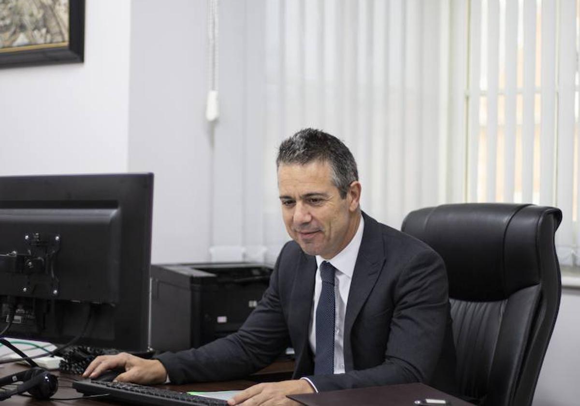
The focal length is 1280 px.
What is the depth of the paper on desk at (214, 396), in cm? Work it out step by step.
Opposite edges: (187, 392), (241, 390)
Actual span ≈ 10.6 cm
Apparent span = √((241 - 187)² + (392 - 390)²) = 54 px
Depth = focal length · actual span / apparent span = 1280 · 10.6 / 54 = 251.3 cm
